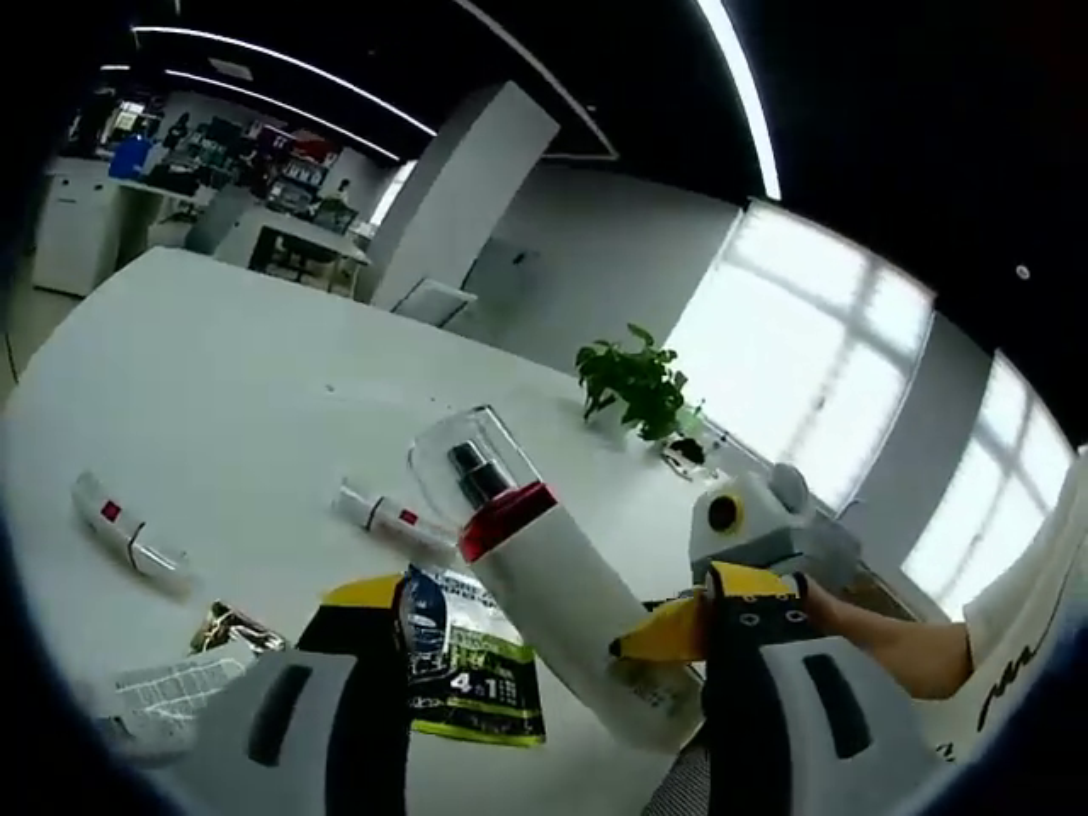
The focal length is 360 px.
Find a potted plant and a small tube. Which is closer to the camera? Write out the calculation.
Potted plant: at (640, 383), depth ≈ 98.8 cm
Small tube: at (376, 514), depth ≈ 27.6 cm
Depths: 27.6 < 98.8
Closer to the camera: small tube
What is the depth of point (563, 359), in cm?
299.0
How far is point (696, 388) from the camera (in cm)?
244.4
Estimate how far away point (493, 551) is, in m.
0.113
